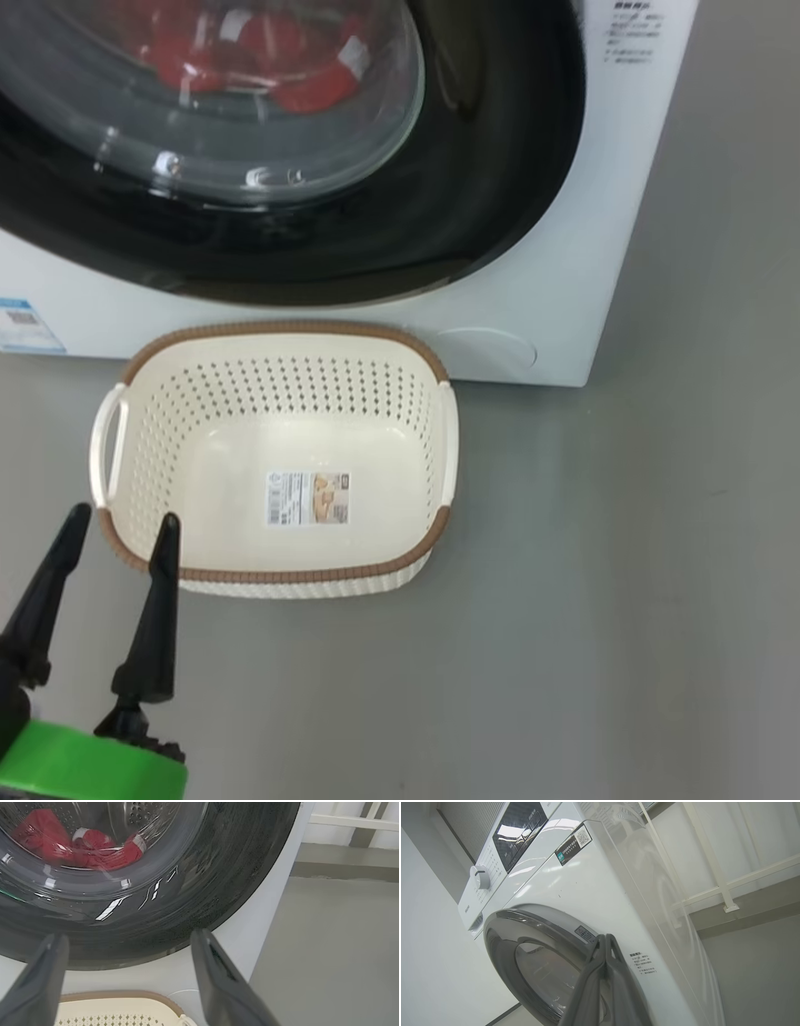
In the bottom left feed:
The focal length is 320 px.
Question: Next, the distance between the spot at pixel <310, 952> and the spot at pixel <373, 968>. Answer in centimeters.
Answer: 15.9 cm

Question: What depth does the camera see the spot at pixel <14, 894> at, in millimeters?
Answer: 359 mm

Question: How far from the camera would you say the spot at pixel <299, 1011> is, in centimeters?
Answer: 74.4 cm

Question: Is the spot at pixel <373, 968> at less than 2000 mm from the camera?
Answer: Yes

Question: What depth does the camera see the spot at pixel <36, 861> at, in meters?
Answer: 0.417 m

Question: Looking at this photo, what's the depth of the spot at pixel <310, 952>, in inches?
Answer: 37.1 in

